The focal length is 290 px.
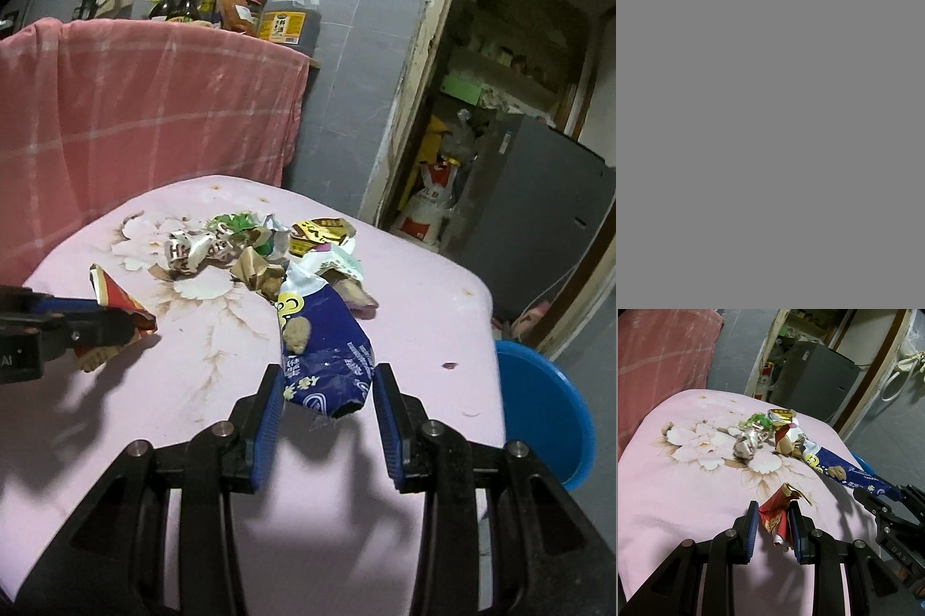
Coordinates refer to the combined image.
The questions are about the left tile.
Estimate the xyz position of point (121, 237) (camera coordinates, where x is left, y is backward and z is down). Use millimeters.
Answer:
(191, -246, -69)

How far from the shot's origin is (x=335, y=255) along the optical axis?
258 mm

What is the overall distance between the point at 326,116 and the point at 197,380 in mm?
704

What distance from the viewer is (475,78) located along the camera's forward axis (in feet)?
3.733

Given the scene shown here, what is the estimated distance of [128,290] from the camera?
0.645 ft

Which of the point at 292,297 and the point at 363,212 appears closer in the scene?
the point at 292,297

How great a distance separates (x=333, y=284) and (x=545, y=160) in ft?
3.356

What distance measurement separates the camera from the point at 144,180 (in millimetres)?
339

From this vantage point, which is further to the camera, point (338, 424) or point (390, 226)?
point (390, 226)

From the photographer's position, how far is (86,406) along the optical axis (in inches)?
5.05

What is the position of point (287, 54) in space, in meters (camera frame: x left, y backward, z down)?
(0.050, -0.409, -0.497)

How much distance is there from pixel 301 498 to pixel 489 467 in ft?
0.317

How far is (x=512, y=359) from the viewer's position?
0.390 metres

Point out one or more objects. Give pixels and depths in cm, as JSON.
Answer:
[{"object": "small brown crumpled scrap", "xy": [297, 334], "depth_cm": 15.0}, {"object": "blue basin", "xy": [545, 418], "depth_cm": 34.7}]

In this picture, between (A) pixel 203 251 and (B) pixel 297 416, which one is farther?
(A) pixel 203 251

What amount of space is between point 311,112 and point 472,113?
1.161 meters

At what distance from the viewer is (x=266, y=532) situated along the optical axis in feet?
0.356

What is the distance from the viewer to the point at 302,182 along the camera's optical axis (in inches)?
29.64
